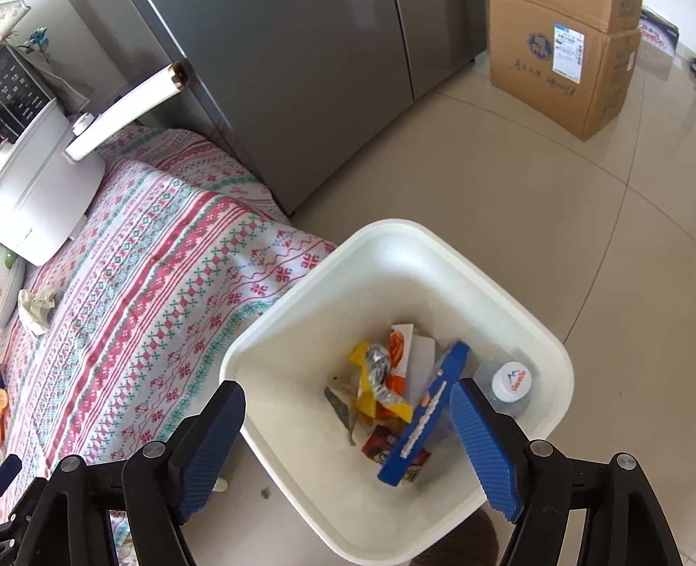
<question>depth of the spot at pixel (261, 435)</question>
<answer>23.9 cm.</answer>
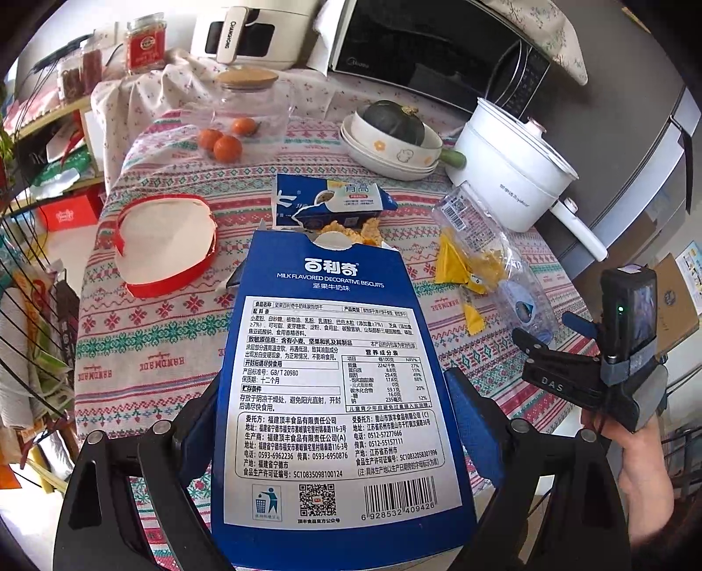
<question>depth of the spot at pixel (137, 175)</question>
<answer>26.1 cm.</answer>
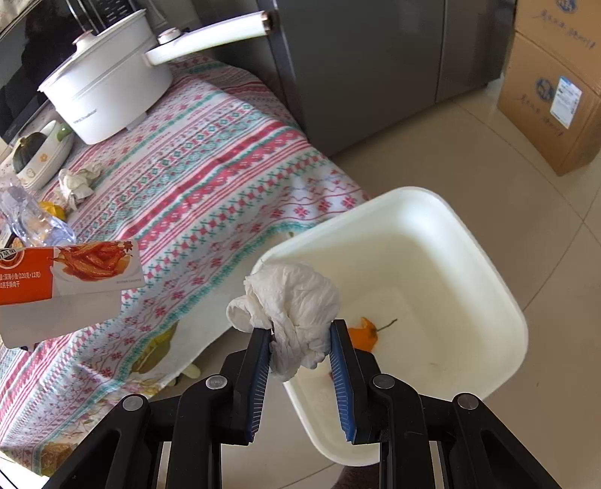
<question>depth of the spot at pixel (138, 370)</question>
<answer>30.0 cm.</answer>
